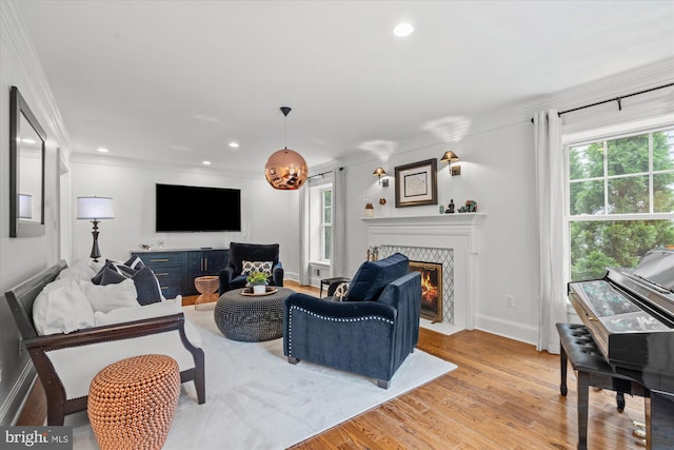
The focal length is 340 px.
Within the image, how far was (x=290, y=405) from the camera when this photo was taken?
2234mm

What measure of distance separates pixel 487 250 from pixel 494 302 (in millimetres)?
605

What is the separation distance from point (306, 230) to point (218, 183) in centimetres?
206

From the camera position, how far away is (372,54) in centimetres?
248

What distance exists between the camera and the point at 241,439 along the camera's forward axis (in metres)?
1.87

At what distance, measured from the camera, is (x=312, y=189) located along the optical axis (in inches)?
276

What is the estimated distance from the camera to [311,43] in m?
2.34

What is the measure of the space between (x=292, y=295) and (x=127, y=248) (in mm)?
4479

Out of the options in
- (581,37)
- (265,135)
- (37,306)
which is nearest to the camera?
(37,306)

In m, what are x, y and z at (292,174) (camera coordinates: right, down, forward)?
(-0.40, -0.45, 2.98)

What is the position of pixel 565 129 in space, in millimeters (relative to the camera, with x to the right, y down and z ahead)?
(2194, -922, 3225)

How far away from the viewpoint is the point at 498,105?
3.53 metres

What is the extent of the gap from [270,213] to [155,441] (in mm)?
6062

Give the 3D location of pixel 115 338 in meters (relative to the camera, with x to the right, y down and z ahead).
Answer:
(-1.27, 0.65, 1.93)

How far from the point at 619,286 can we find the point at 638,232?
1167mm

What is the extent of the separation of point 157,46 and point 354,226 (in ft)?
13.1

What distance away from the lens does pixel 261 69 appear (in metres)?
2.70

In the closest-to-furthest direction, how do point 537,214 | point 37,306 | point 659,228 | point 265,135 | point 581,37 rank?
1. point 37,306
2. point 581,37
3. point 659,228
4. point 537,214
5. point 265,135

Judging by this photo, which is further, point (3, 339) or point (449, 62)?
point (449, 62)

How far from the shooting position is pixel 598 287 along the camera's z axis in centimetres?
232

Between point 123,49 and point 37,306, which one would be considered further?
point 123,49

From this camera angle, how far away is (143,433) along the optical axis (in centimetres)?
165

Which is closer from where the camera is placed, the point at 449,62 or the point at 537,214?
the point at 449,62
